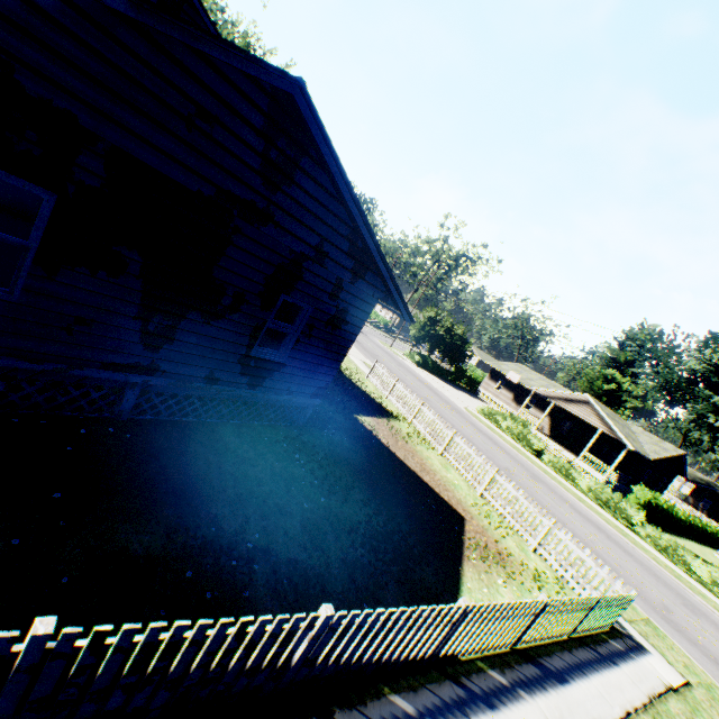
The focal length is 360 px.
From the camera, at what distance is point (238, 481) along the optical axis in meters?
7.13

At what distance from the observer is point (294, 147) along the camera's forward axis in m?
6.48

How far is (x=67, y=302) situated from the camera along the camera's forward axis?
5.41 metres

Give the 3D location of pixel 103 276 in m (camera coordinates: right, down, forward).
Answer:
(-3.94, -1.27, 5.55)

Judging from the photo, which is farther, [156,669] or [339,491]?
[339,491]

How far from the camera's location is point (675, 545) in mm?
20781

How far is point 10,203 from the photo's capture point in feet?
37.9

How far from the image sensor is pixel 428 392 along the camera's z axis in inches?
1159

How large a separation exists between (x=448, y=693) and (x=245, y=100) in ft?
30.9

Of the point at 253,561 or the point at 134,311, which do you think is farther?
the point at 134,311

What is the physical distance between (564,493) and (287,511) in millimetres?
21504

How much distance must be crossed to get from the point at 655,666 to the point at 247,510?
1098 cm

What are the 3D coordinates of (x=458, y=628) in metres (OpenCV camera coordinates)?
(1.54, 4.17, 5.57)

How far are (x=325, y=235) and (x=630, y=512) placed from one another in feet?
86.3

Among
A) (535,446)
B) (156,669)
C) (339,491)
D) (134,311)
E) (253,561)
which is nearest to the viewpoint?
(156,669)

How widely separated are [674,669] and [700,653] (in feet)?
11.5

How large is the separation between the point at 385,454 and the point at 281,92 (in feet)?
33.7

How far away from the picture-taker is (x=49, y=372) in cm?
581

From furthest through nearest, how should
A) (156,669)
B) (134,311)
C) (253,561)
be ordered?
(134,311) → (253,561) → (156,669)

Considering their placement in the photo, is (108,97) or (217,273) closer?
(108,97)

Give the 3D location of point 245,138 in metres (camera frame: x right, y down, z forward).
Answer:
(-1.86, -3.61, 5.88)

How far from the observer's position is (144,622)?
161 inches

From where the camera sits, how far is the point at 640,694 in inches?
302
